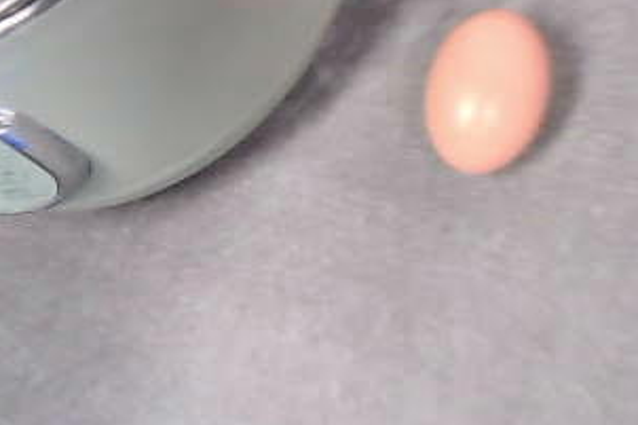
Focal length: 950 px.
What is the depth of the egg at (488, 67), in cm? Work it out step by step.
Actual size ≈ 5.7 cm
Edges: (488, 11), (488, 172)
Size in pixels = 172 − 11 = 161 px
Distance from the camera = focal length × actual size / size in pixels = 950 × 5.7 / 161 = 33.6 cm
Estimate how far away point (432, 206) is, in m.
0.368
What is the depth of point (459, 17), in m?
0.381
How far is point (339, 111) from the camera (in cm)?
39.0
